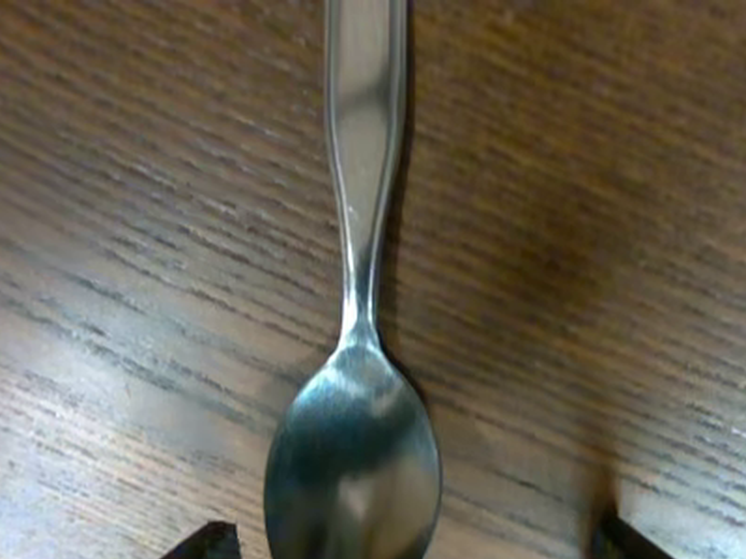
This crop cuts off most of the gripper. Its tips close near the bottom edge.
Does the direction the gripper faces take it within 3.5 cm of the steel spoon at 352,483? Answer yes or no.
yes
